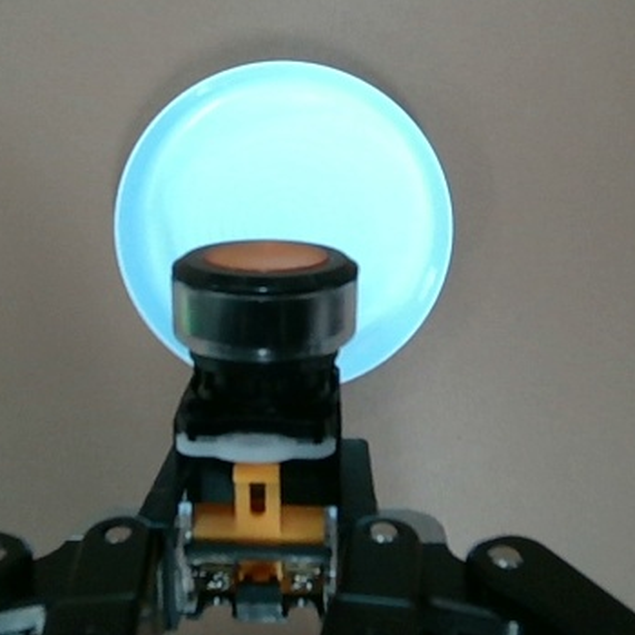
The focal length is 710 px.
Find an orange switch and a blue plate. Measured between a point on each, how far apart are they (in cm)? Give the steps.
Orange switch: at (265, 340), depth ≈ 12.1 cm
Blue plate: at (285, 185), depth ≈ 39.7 cm
Offset in the image plane ≈ 4.7 cm
Depth offset = 39.7 − 12.1 = 27.6 cm
Total distance = √(offset in the image plane² + depth offset²) = √(4.7² + 27.6²) = 28.0 cm
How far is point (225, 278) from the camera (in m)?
0.123
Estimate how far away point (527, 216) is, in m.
0.407
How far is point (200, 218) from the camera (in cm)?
40.0
